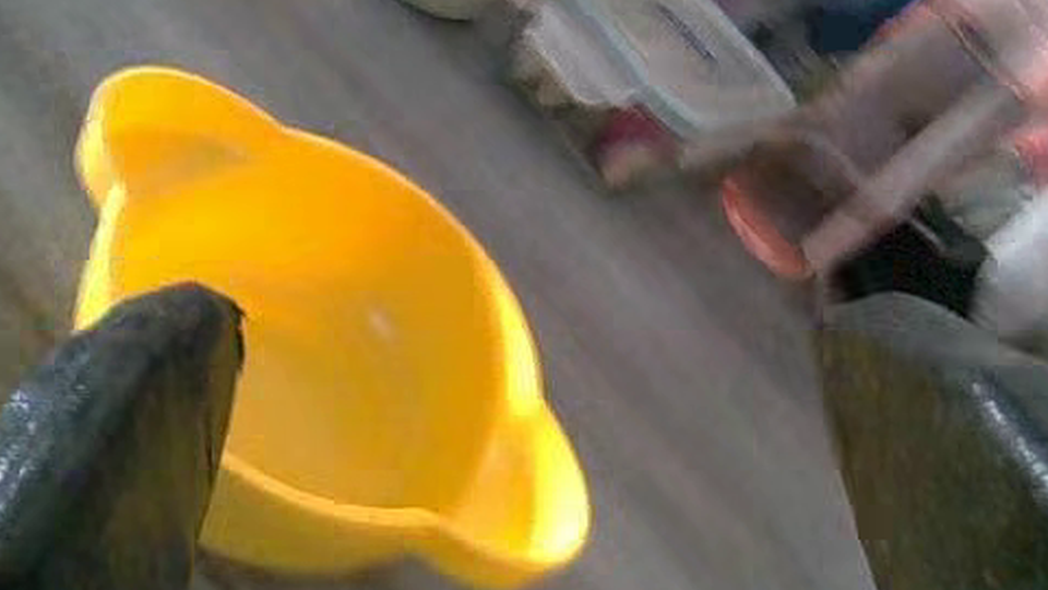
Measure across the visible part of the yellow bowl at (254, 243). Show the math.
Physical span ≈ 12.4 cm
Endpoints: (149, 65), (450, 575)
Span in pixels = sqrt((450 - 149)^2 + (575 - 65)^2) = 592 px
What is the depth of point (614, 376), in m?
0.32
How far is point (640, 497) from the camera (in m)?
0.29
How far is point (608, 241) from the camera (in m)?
0.38
